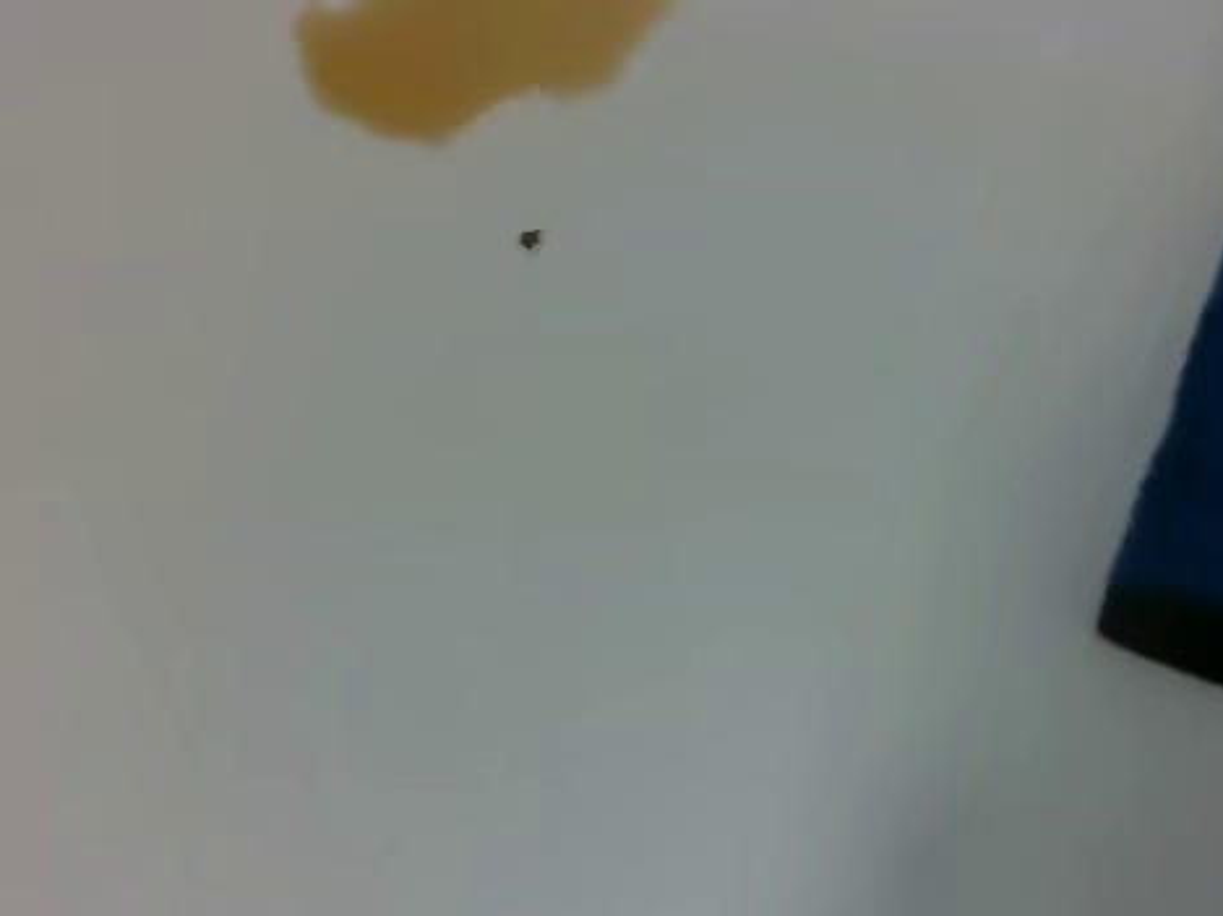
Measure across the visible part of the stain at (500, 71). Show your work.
True span ≈ 6.2 cm
Edge pixels: (303, 71), (616, 71)
Apparent span = 616 - 303 = 313 px
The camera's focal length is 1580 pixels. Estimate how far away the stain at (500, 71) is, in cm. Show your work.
Distance from the camera = focal length × true span / apparent span = 1580 × 6.2 / 313 = 31.3 cm
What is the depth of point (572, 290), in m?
0.30
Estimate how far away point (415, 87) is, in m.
0.31
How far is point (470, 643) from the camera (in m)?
0.30
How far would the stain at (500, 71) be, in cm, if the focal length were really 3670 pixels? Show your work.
Distance from the camera = focal length × true span / apparent span = 3670 × 6.2 / 313 = 72.7 cm
